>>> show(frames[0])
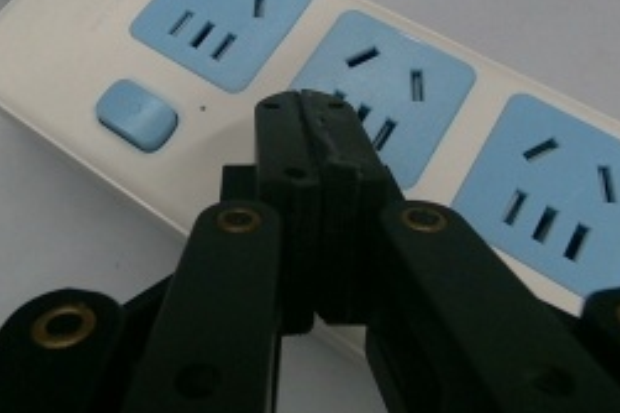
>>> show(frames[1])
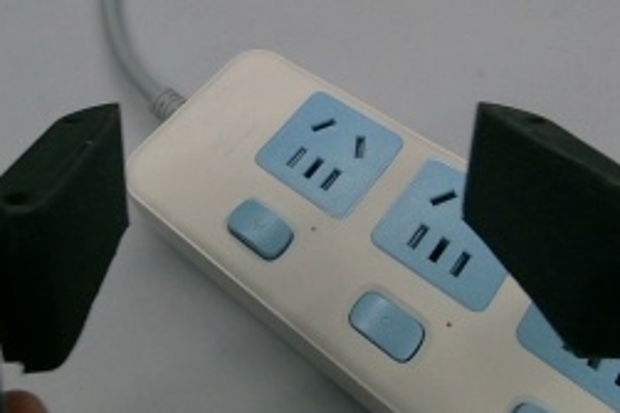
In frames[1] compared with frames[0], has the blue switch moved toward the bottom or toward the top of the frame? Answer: Toward the bottom
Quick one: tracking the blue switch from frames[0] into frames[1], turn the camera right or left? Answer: Right
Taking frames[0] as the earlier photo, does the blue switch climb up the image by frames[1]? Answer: No
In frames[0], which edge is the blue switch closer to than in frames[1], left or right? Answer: Left
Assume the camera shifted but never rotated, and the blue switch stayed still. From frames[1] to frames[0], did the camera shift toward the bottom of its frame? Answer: Yes
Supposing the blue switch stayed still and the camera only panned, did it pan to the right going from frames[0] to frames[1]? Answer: No
